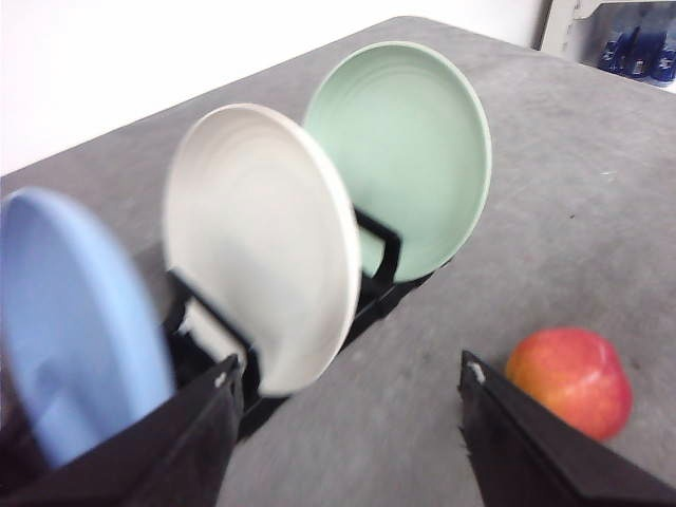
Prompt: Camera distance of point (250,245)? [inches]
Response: About 15 inches

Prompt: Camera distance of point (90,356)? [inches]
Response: About 12 inches

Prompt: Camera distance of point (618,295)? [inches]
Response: About 18 inches

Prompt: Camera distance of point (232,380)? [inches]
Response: About 4 inches

